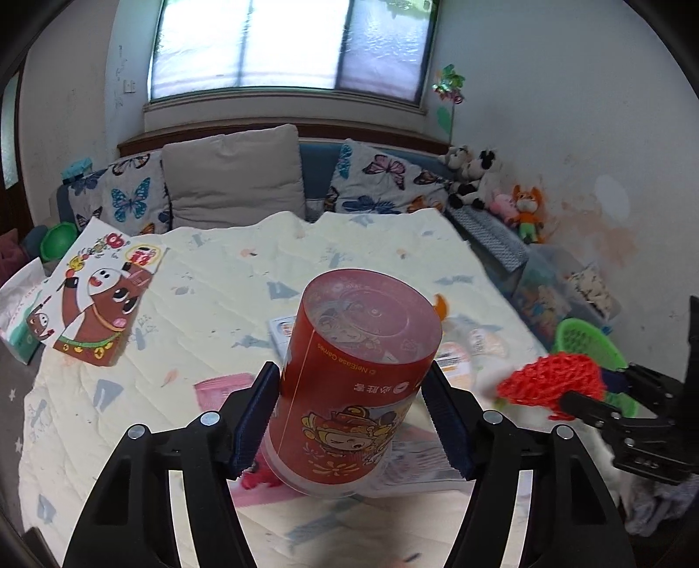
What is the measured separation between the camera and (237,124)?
1167 mm

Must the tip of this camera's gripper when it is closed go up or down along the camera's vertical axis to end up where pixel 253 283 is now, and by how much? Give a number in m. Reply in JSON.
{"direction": "up", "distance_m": 0.054}

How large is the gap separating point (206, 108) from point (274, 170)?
3.299 feet

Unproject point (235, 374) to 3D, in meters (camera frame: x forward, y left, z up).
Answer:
(0.240, 0.111, -0.076)

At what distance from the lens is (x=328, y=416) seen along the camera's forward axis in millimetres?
95

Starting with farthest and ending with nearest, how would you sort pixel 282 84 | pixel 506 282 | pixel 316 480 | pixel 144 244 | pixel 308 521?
1. pixel 282 84
2. pixel 506 282
3. pixel 144 244
4. pixel 308 521
5. pixel 316 480

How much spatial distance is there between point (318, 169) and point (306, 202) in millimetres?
167

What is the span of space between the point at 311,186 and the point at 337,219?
0.72 metres

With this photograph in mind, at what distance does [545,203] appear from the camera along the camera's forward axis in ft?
3.15

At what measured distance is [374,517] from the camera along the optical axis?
0.17 meters

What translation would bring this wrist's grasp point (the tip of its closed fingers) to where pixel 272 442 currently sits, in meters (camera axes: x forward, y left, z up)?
(0.001, 0.042, -0.047)

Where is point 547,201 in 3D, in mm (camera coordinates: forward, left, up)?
(948, -933, 450)

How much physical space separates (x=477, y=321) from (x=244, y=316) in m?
0.34

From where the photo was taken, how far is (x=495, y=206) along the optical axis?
3.718ft

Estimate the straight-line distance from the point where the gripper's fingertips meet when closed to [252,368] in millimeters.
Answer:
182

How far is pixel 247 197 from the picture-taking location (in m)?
0.98

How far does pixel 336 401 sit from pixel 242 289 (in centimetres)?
31.2

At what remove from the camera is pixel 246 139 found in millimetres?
899

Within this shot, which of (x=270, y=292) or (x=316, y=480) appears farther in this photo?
(x=270, y=292)

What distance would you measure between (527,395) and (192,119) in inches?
80.44

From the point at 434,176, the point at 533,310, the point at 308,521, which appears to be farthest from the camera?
the point at 434,176

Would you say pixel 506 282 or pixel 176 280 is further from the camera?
pixel 506 282

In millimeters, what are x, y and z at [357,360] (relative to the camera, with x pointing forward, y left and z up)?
(81, -3, -19)

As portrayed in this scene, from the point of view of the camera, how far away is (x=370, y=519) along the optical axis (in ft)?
0.56

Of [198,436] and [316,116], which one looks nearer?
[198,436]

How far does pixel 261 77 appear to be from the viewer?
1306 millimetres

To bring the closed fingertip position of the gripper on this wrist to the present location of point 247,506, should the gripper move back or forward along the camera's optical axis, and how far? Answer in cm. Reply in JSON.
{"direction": "forward", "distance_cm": 3.4}
